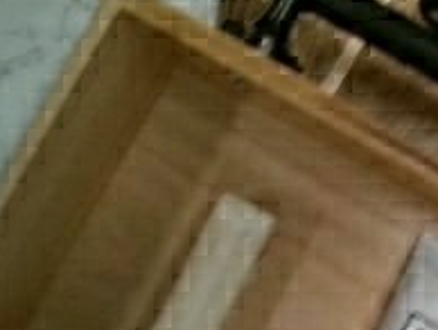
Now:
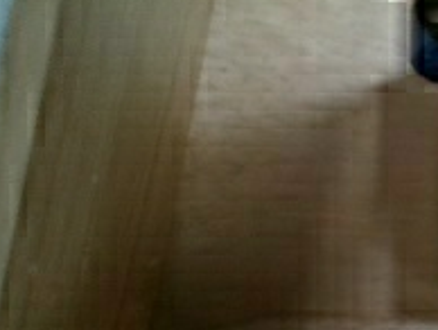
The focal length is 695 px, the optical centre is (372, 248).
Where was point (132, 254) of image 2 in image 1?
[1, 327]
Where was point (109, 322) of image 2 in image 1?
out of view
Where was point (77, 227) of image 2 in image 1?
out of view
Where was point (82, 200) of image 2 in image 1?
out of view
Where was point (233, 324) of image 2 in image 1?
out of view
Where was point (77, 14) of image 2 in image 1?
out of view
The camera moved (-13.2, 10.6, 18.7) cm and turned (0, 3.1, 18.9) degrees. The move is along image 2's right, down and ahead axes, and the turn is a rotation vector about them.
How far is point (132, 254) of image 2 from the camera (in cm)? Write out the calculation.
In image 1: (1, 327)
Lens distortion: small
Without the rotation = (1, 327) rotated by (0, -3.1, -18.9) degrees = (-1, 455)
Shift in y = 455 - 254 = 201 px
Pixels from centre = 455 - 248 = 207 px
Depth = (focal length * move down - pixels from centre * move ahead) / shift = (695 * 10.6 - 207 * 18.7) / 201 = (7367 - 3870.9) / 201 = 3496.1 / 201 = 17.4 cm
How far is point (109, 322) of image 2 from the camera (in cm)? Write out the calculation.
In image 1: out of view, so can't triangulate
Depth ≈ 17.0 cm
